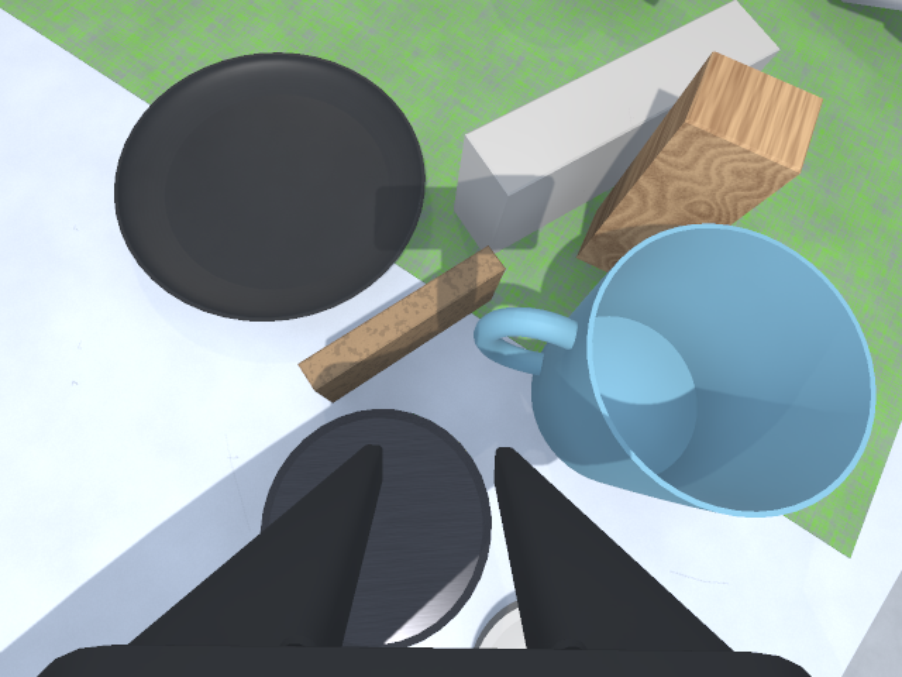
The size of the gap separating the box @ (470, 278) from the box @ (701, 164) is 5 centimeters.
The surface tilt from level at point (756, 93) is 0°.
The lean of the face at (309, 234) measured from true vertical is 90°.
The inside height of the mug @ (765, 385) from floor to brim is 8 centimeters.
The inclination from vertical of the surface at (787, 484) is 2°.
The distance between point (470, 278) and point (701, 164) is 9 centimeters.
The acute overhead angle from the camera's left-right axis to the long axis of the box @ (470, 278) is 35°.
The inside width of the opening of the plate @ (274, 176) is 14 centimeters.
